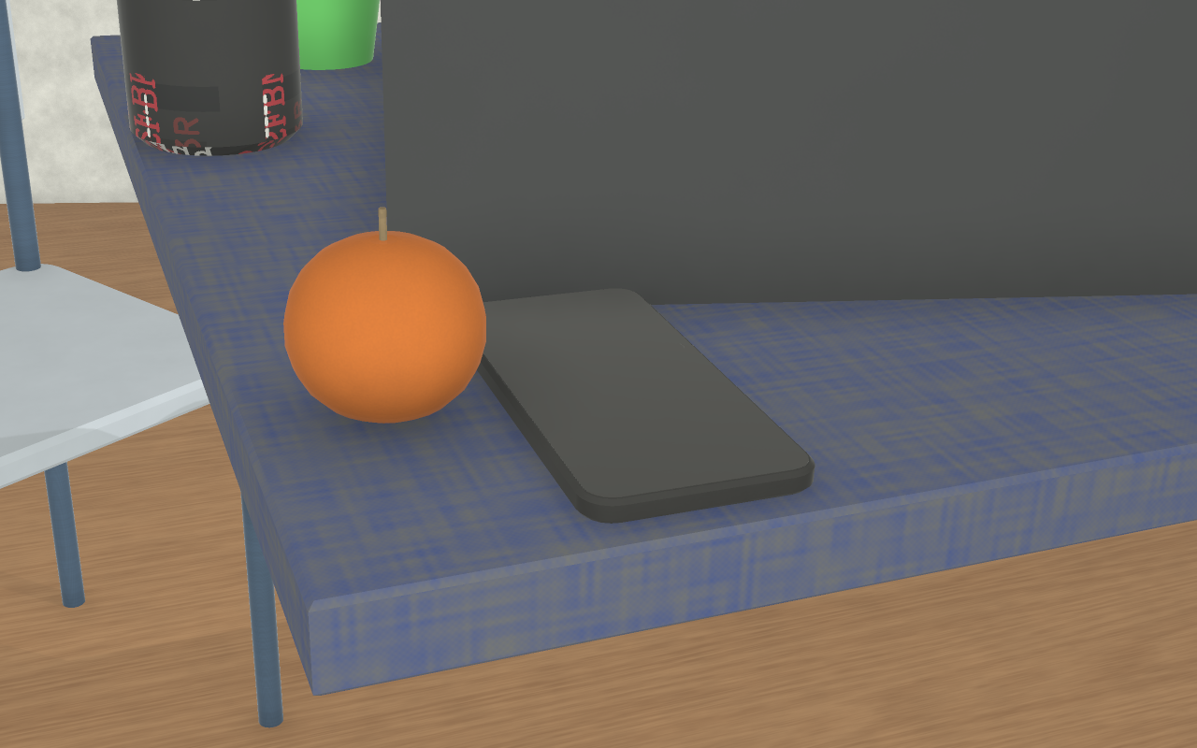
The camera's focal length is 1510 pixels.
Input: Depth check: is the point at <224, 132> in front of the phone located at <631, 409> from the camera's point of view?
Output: No.
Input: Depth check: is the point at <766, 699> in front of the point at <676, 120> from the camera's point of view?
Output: No.
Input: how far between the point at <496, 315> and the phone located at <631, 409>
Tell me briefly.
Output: It's about 8.9 centimeters.
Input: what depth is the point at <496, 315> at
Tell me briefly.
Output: About 54.7 centimeters from the camera.
